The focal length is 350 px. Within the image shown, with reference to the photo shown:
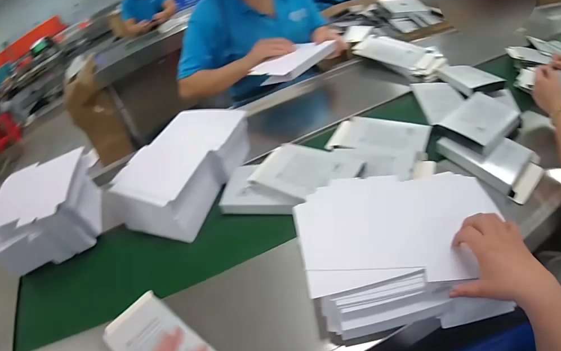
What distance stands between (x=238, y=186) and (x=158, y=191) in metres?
0.165

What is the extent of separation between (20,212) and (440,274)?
0.779 meters

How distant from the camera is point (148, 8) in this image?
232.9cm

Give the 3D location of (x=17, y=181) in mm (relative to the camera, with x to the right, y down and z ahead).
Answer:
(-630, 5, 654)

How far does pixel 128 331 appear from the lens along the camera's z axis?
47.8 cm

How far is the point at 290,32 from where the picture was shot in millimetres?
936

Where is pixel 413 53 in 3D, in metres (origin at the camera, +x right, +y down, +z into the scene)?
(0.405, -0.367, 0.939)

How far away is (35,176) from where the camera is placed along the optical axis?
0.641m

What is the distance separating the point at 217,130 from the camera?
0.736m

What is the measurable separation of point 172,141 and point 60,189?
268 mm

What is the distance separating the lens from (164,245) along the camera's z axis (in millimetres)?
679

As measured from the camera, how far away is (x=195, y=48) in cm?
90.8

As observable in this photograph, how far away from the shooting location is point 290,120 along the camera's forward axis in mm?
1068

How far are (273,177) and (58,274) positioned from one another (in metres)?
0.544

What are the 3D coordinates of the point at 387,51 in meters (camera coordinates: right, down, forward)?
(0.328, -0.374, 0.962)

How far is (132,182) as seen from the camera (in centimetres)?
66.5
